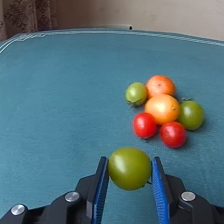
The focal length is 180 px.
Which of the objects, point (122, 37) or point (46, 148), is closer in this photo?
point (46, 148)

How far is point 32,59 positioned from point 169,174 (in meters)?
0.31

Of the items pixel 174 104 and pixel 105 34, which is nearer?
pixel 174 104

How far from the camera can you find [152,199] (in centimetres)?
14.6

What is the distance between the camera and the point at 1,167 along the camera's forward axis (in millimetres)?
159

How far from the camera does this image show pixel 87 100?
0.783ft

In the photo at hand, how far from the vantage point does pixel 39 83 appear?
0.27 meters

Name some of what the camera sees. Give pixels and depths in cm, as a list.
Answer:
- green tomato (129, 168): 10.8 cm
- teal tablecloth (12, 130): 19.6 cm

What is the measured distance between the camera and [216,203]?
0.450 ft

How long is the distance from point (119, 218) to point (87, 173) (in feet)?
0.17

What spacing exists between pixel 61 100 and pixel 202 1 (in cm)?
150.1

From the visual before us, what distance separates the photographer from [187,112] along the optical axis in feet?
0.64

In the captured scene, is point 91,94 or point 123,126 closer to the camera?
point 123,126

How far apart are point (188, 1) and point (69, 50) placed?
1.30 m

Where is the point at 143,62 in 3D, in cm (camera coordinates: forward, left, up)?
(32.6, -5.8, 9.2)

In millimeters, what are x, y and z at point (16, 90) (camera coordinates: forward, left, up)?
(251, 147, 33)

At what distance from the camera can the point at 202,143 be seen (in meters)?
0.19

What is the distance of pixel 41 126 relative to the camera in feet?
0.67
